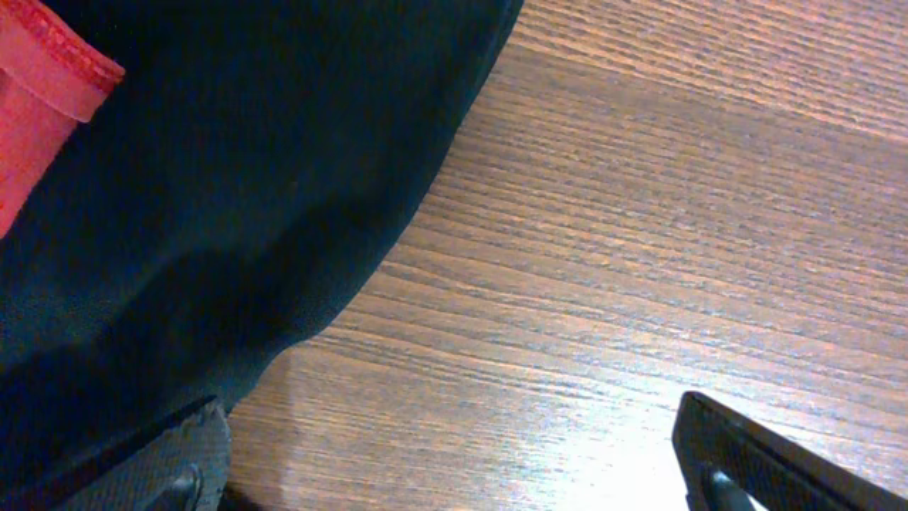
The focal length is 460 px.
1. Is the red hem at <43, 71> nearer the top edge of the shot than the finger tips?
Yes.
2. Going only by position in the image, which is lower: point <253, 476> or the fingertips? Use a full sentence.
Point <253, 476> is lower in the image.
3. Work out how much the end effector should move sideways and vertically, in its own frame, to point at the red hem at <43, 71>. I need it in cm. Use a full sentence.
In the gripper's frame, pointing the fingers straight at the red hem at <43, 71> calls for a shift of 8.9 cm left and 6.5 cm up.
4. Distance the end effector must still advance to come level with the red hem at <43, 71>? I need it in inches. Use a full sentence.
The gripper's remaining advance to be level with the red hem at <43, 71> is 1.4 in.
